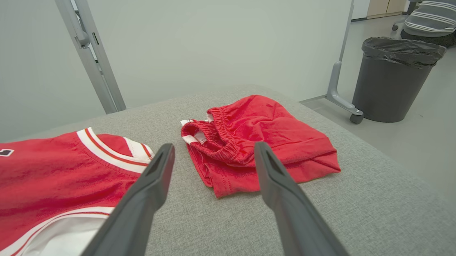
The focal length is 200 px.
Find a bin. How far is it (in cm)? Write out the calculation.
Position in the image: (395, 80)
Edge pixels: (392, 122), (405, 39)
Apparent size = sqrt((405 - 392)^2 + (122 - 39)^2) = 84 px
Real size ≈ 37.0 cm
Distance = focal length * real size / apparent size = 200 * 37.0 / 84 = 88.1 cm
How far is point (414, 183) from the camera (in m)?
0.227
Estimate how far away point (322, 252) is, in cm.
5.8
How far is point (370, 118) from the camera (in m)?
0.966
